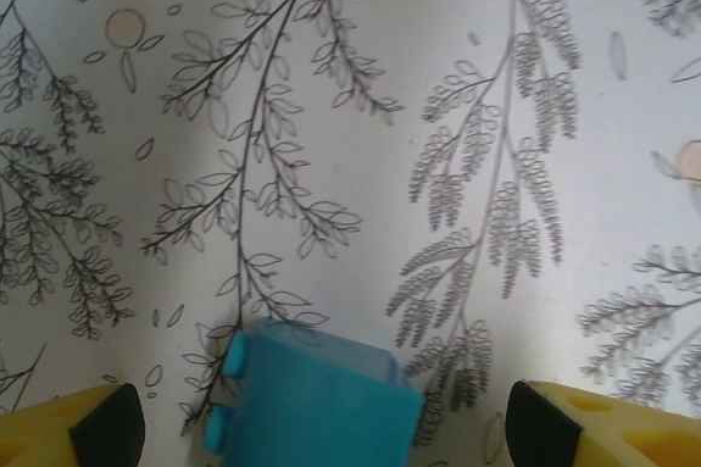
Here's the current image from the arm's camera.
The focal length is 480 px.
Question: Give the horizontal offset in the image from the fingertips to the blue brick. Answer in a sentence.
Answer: The horizontal offset in the image from the tool tip to the blue brick is 0.2 centimetres to the left.

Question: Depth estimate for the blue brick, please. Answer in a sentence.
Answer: Relative to the camera, the blue brick sits at a depth of 7.6 centimetres.

